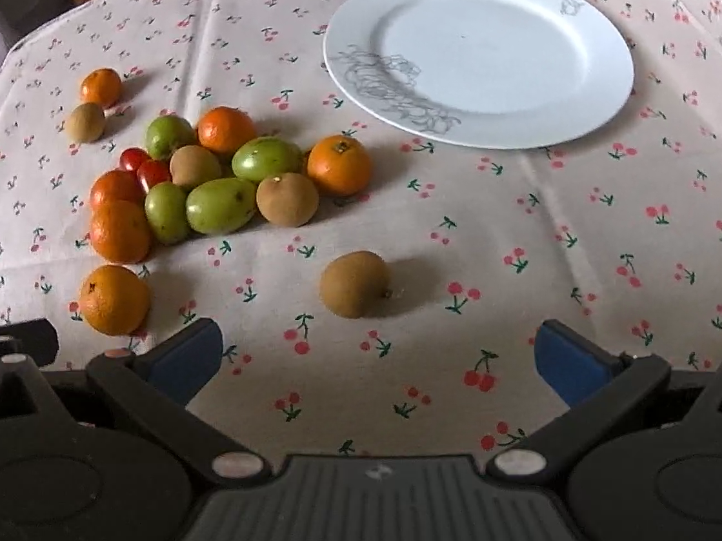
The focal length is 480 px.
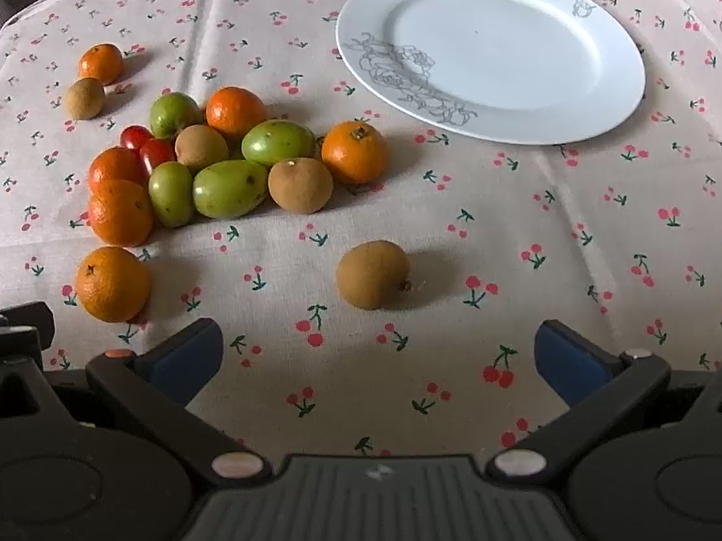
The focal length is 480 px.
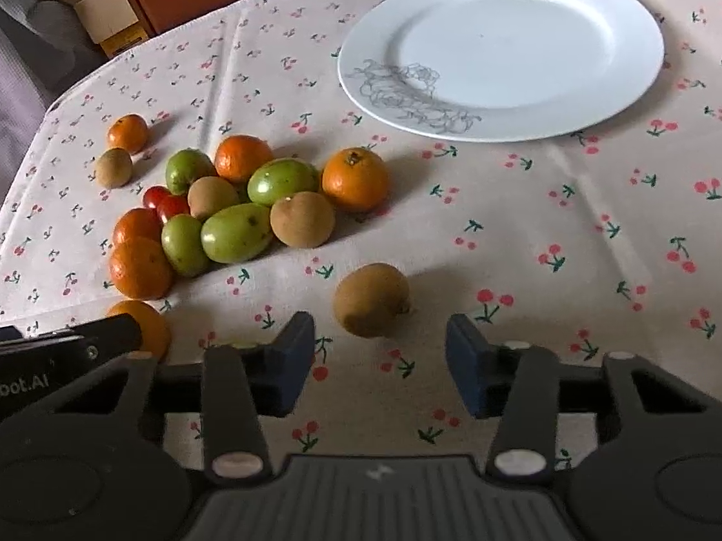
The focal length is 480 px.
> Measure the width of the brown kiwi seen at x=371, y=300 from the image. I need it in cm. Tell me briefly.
I'd say 3.0 cm.
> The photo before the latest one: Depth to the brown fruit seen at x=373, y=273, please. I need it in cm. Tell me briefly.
18.4 cm, roughly.
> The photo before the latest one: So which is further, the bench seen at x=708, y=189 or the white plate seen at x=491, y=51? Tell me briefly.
I think the white plate.
